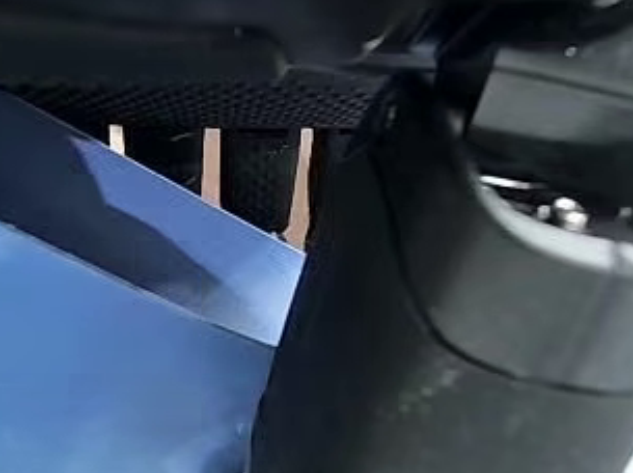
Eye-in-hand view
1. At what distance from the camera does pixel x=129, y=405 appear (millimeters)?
87mm
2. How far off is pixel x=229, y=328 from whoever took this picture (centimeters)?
9cm
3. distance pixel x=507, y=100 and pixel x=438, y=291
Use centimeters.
2cm
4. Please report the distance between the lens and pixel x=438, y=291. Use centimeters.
6cm
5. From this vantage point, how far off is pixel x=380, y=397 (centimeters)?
6cm
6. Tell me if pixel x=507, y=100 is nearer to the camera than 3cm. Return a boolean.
false
